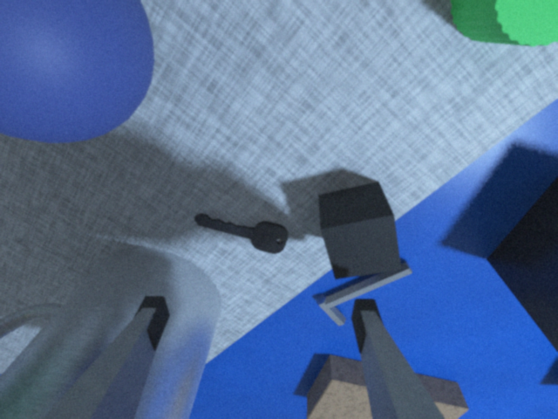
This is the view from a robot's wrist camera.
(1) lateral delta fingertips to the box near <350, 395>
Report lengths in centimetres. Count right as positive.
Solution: +6.1
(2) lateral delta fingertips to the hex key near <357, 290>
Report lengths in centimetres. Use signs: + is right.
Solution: +5.6
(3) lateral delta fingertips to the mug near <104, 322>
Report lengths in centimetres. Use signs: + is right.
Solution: -7.3
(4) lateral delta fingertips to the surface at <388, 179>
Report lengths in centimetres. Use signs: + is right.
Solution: +6.2
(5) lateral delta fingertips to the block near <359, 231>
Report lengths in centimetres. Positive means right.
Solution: +4.3
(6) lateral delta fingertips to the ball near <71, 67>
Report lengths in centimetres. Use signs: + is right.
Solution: -4.5
